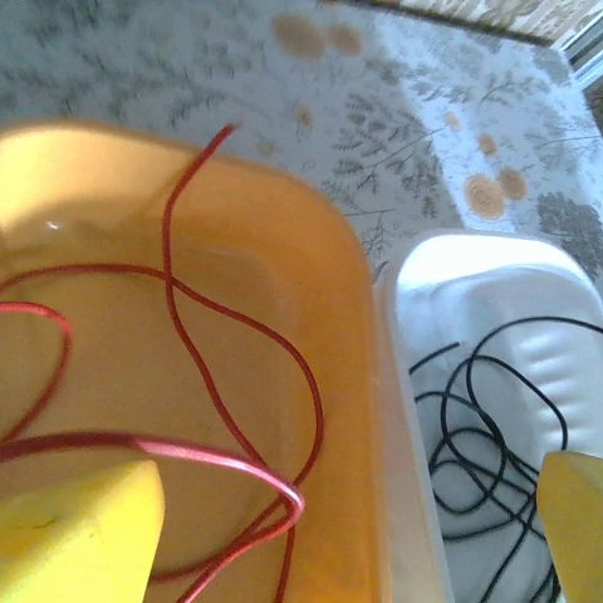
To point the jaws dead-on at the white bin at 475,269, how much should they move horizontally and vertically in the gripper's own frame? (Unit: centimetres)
right by 8.2 and down by 4.4

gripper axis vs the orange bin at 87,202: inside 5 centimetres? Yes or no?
No.

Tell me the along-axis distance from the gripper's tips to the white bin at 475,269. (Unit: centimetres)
21.7

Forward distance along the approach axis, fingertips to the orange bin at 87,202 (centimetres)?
13.8

